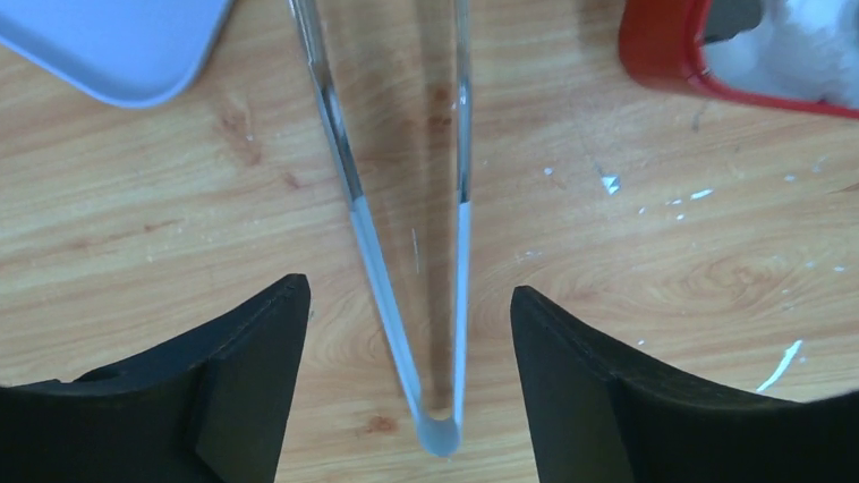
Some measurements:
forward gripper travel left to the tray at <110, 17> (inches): 4.5
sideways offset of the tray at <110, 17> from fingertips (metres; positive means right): -0.127
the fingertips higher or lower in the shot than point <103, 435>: higher
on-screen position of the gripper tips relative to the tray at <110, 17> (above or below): below
